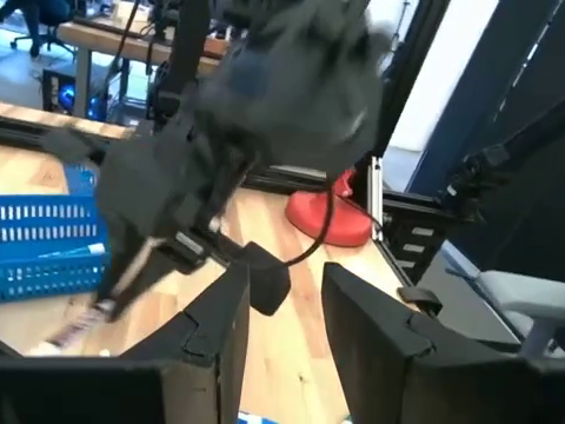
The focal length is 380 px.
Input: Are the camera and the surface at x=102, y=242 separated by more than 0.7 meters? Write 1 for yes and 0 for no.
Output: 0
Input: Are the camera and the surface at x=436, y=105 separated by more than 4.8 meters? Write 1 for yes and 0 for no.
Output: 0
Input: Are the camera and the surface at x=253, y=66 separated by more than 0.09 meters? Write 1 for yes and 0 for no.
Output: 1
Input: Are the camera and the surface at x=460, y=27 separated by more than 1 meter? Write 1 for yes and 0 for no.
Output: 1
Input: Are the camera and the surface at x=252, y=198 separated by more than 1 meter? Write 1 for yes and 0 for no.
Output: 0
